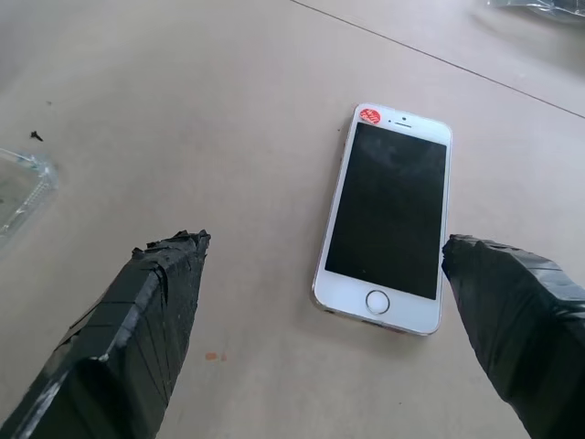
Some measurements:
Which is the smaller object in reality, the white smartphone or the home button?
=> The home button.
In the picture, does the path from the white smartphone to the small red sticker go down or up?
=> Up.
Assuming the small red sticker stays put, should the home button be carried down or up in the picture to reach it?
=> Up.
